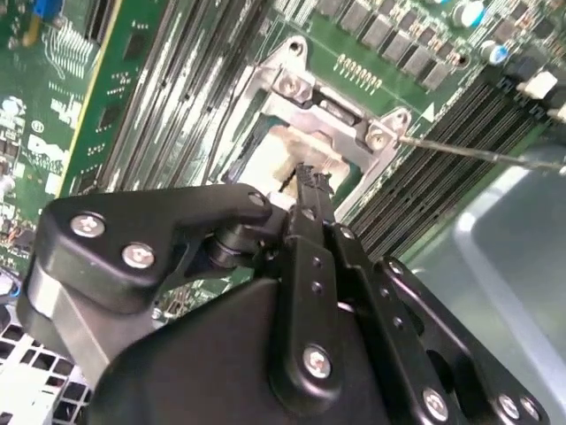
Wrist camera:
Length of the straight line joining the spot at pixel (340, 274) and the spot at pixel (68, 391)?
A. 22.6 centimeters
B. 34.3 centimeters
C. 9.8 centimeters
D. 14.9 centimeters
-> A
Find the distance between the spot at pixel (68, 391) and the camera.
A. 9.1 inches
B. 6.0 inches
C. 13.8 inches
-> A
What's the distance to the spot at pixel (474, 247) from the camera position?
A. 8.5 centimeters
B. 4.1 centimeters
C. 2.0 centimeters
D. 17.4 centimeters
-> D
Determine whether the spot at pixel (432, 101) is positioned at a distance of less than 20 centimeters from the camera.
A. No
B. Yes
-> B
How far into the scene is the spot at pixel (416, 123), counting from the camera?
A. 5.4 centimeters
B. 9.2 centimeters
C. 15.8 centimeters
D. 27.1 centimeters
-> C
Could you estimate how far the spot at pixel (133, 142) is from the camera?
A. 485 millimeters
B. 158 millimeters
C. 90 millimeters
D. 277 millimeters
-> B
